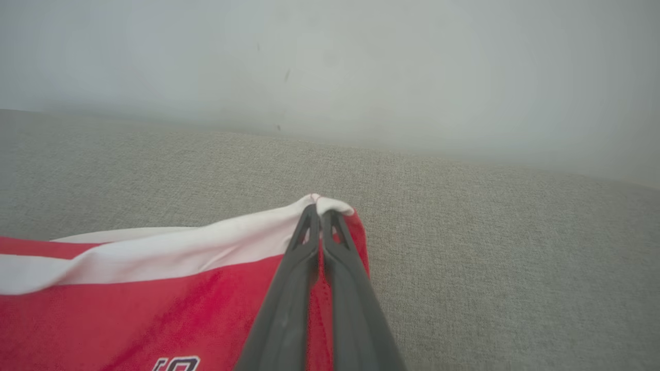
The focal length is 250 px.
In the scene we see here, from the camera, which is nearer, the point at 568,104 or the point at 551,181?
the point at 551,181

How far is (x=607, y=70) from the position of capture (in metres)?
0.27

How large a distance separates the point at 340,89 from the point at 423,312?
1.019ft

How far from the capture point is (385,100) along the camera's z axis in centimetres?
35.4

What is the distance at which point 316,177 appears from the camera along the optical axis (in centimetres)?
23.1

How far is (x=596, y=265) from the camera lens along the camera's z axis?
0.17 metres

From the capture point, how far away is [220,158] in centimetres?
25.0

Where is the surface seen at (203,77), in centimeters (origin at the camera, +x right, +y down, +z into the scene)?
(-20.0, -19.9, 38.6)

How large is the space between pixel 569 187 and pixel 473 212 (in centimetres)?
11.0

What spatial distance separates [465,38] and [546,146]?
0.665 ft

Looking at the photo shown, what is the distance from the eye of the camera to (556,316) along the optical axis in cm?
15.1

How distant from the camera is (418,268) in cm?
17.2

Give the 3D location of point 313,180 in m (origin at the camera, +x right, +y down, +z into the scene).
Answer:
(-0.016, -0.022, 0.228)

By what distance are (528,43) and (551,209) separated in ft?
0.64

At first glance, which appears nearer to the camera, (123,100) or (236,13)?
(236,13)

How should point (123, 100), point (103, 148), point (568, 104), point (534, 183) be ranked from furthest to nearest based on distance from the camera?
point (123, 100) → point (568, 104) → point (103, 148) → point (534, 183)

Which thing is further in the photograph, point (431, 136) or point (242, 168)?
point (431, 136)

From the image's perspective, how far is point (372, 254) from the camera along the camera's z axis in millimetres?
179

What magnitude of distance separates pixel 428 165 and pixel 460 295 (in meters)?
0.13

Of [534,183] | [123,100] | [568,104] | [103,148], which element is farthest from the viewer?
[123,100]

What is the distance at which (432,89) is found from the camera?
1.083 ft

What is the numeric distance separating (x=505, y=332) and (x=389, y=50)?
0.31 meters

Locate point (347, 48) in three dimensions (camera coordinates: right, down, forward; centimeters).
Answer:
(2.0, -19.8, 31.4)
